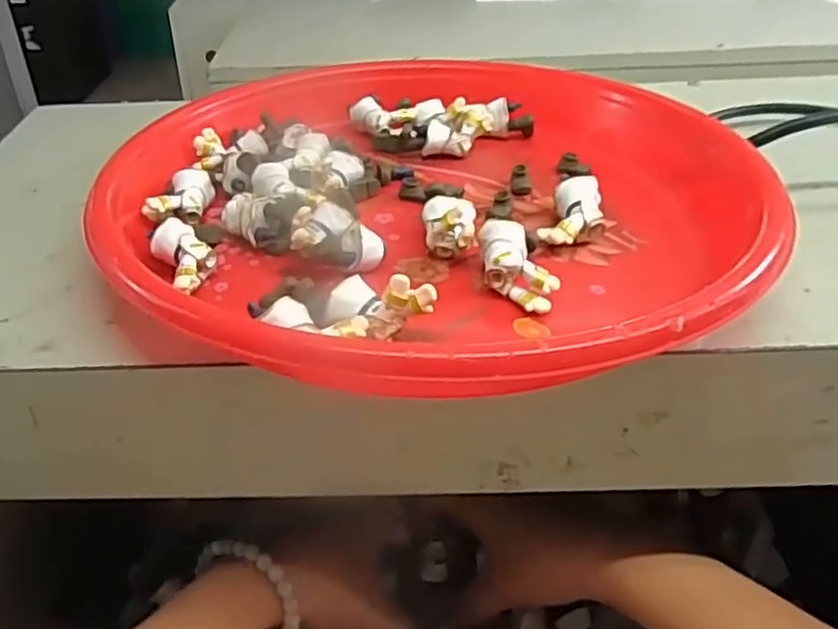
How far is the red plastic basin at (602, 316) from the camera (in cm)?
32.7
